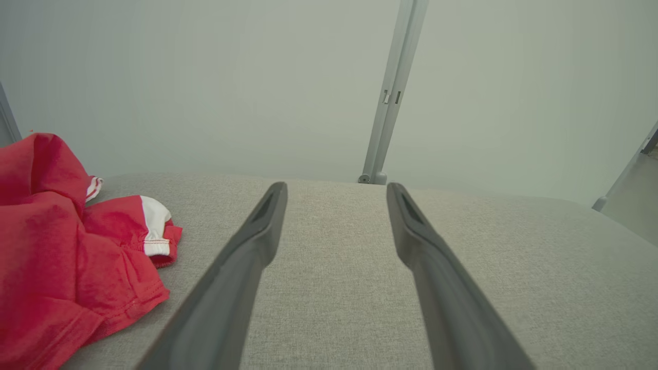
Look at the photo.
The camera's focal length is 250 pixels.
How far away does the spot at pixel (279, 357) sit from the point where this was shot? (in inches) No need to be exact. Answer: 8 in.
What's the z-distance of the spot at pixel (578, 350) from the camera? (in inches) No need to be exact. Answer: 9 in.
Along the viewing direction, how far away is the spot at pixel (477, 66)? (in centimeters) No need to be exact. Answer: 68 cm.
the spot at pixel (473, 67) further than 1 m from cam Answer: No.
